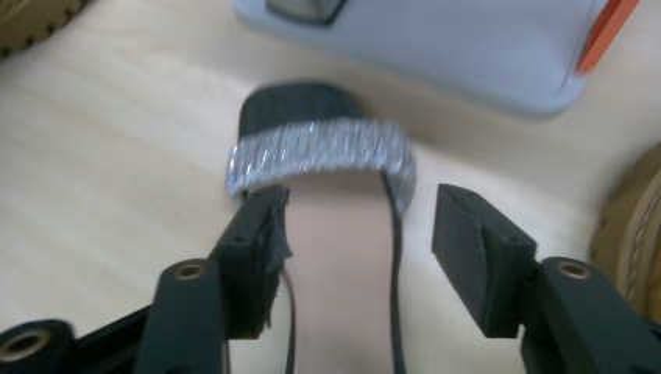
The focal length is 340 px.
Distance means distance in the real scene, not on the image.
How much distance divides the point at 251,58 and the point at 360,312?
18.2cm

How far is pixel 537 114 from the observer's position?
19.1cm

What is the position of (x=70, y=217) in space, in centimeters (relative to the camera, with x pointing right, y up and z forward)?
(-16.7, -1.9, 21.7)

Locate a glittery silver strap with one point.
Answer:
(323, 153)

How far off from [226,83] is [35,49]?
0.550 ft

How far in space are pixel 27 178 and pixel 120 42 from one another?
11.8 centimetres

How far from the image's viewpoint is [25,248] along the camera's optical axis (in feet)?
0.701

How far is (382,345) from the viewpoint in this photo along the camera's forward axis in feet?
0.568

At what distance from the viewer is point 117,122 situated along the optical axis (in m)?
0.235

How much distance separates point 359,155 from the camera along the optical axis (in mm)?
156

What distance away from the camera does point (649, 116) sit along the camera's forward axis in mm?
191

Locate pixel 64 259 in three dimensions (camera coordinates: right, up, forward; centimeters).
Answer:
(-16.4, -4.4, 20.9)

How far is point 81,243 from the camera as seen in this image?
210mm

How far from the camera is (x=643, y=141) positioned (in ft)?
0.614

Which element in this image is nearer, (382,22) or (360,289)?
(360,289)

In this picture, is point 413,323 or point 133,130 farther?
point 133,130

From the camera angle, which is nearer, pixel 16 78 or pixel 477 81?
pixel 477 81

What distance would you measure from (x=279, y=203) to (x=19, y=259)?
0.219m
